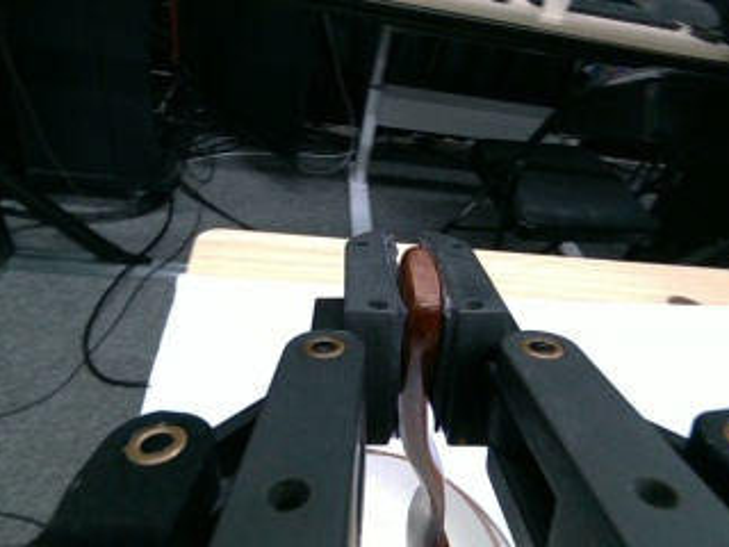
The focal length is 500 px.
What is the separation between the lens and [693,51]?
1.14 m

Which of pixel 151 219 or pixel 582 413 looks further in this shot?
pixel 151 219

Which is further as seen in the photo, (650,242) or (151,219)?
(151,219)

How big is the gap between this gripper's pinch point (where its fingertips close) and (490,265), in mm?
461

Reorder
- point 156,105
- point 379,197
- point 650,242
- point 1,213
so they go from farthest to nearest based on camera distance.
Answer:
point 379,197, point 156,105, point 1,213, point 650,242

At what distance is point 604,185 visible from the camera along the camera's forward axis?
49.00 inches

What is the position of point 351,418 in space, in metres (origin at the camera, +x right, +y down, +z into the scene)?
(-0.002, 0.018, 0.061)

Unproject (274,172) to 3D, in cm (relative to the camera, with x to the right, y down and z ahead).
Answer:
(-34.8, -39.3, 192.4)

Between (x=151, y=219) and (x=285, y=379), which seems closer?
(x=285, y=379)

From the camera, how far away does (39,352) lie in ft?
3.71

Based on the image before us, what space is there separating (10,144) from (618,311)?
1.53 meters

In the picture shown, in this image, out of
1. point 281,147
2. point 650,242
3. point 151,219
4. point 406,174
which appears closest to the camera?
point 650,242

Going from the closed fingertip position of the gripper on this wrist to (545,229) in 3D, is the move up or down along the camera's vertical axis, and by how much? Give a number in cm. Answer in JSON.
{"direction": "up", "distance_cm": 10.9}

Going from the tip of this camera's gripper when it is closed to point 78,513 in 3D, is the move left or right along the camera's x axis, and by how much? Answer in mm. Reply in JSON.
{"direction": "left", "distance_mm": 40}

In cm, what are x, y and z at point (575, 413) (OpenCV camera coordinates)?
(2.6, 1.7, 6.1)

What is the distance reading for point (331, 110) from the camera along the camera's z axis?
77.04 inches

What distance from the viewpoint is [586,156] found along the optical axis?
1.37m

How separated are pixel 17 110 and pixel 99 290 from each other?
0.52m

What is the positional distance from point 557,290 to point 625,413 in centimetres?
51.1

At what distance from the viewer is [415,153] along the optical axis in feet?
7.36

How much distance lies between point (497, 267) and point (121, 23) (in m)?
1.18

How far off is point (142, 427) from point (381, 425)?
40 mm

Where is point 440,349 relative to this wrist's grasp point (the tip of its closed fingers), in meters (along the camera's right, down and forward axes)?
(0.002, 0.006, -0.027)

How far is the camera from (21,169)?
1402mm

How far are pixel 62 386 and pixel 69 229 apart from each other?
42.7 centimetres

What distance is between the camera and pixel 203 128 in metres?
1.94

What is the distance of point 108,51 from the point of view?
126.5 centimetres
